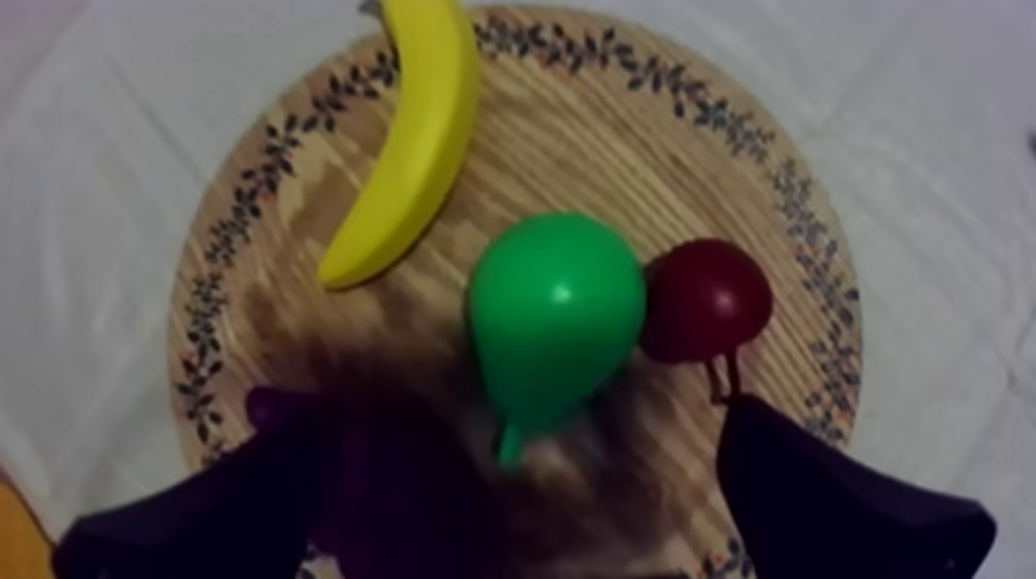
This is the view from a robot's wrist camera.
Is the pear too wide to fit between gripper fingers that open to 0.1 m?
Answer:
no
Which vertical direction in the frame gets the wooden board at (663, 156) over to the pear?
Answer:
down
With respect to the wooden board at (663, 156), does the small red fruit at (708, 301) appear down or up in the frame?
Answer:
down
If we moved the small red fruit at (708, 301) instead of the camera, which way sideways would it need to go to be horizontally centred in the photo?
Answer:
left
